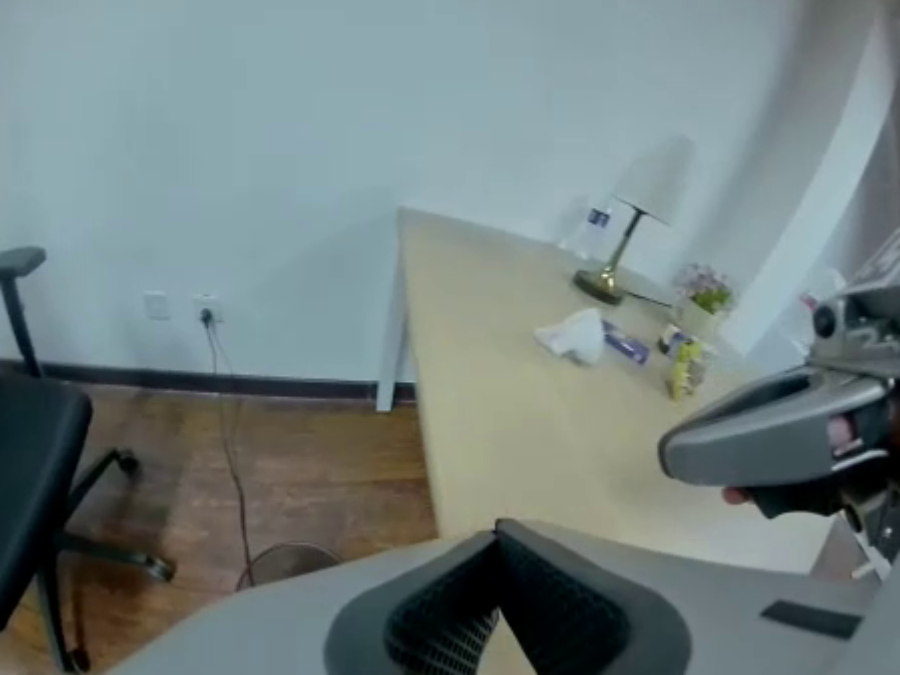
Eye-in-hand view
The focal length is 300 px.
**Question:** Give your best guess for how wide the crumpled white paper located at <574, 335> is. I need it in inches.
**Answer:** 2.7 inches

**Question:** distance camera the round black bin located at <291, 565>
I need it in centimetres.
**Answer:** 63.7 centimetres

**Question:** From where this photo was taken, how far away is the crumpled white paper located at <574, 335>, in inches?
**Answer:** 13.5 inches

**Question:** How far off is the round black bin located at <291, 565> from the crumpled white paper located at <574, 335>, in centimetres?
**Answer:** 89.2 centimetres

